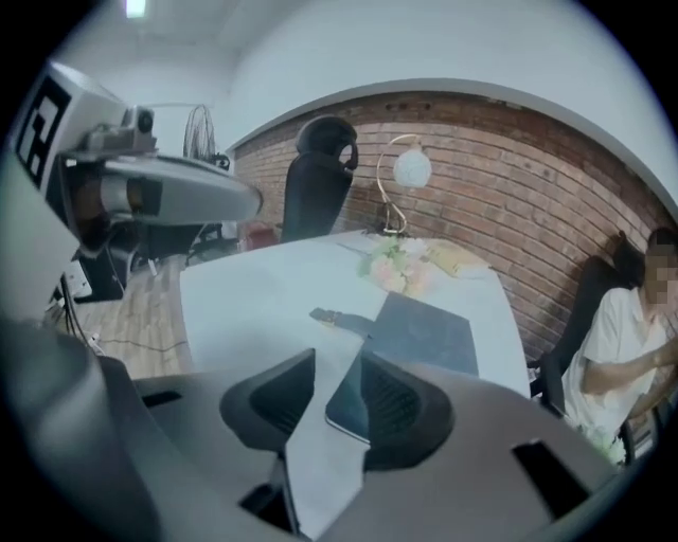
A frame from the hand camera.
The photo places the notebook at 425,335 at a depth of 20.7 cm.
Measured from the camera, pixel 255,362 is 15.1 cm away.
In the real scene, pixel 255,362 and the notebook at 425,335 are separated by 22.4 cm, point to point.
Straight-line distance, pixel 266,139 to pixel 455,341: 195.9 cm.
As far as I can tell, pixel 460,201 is 53.9 cm from the camera.
